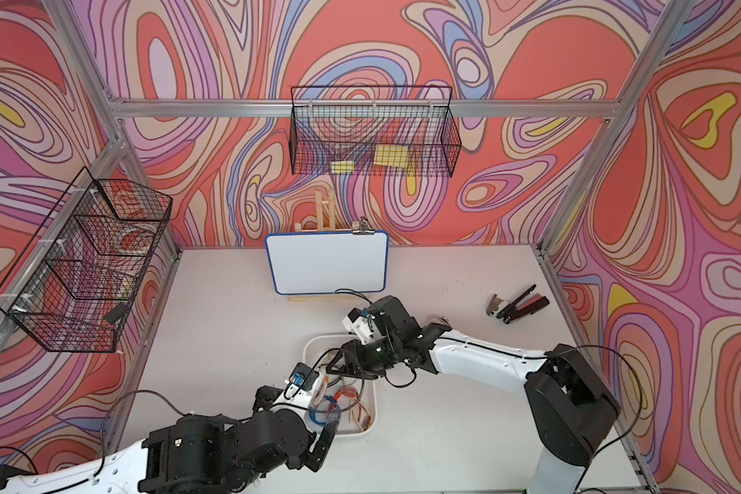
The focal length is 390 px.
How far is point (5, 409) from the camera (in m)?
0.65
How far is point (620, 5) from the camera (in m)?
0.78
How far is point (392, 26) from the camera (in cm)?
81.1
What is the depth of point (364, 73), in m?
0.88
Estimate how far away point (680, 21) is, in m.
0.76
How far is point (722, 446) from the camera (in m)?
0.69
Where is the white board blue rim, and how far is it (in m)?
(299, 263), 0.988 m
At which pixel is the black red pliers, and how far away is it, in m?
(508, 311), 1.034 m
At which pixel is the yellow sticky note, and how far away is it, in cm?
(396, 155), 91.3 cm
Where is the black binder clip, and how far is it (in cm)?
(363, 229), 91.7 cm
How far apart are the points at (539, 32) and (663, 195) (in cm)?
42.2
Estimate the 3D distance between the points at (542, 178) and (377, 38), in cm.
58.8
